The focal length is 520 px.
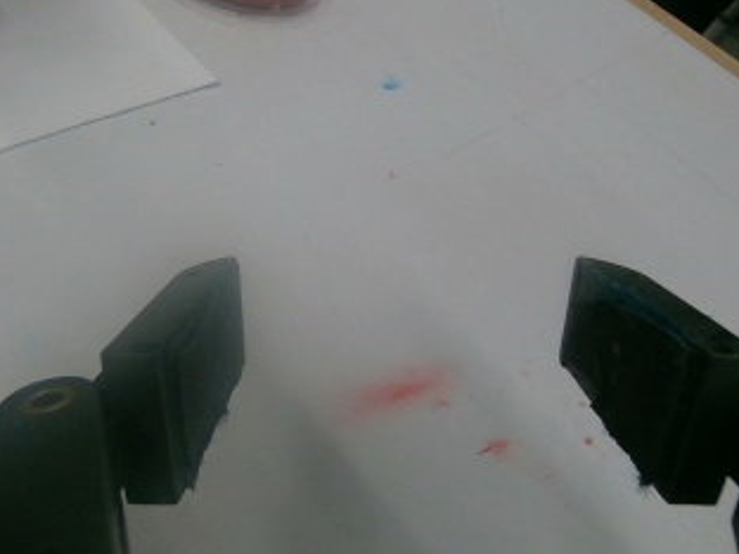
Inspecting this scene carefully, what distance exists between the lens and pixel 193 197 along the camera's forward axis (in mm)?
170

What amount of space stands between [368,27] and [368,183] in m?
0.111

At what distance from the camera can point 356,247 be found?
17.9 cm

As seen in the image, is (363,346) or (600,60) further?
(600,60)

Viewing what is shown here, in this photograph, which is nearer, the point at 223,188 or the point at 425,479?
the point at 425,479

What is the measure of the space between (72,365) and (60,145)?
0.080m

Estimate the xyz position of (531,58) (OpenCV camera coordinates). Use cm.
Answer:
(9.2, -12.5, 29.3)

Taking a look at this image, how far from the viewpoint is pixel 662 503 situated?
15.7cm

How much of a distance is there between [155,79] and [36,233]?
0.082 m

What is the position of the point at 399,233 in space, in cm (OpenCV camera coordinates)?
(1.1, -1.6, 18.8)

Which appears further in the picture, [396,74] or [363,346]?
[396,74]

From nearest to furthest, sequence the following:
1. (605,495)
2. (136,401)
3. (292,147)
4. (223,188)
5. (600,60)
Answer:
(136,401)
(605,495)
(223,188)
(292,147)
(600,60)

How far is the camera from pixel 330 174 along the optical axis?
19.5 cm

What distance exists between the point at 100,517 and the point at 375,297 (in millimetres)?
124

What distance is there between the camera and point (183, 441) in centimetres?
7.1

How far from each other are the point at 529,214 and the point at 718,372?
154 mm

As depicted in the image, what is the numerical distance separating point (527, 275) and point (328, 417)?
9.7 cm

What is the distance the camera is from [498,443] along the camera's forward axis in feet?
0.498

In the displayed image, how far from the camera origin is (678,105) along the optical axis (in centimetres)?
31.3

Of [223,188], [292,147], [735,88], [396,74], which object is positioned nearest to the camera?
[223,188]

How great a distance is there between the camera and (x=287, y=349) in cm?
15.0

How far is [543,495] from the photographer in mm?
147

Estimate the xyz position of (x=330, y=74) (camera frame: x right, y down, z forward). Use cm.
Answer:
(-1.8, -9.1, 23.0)
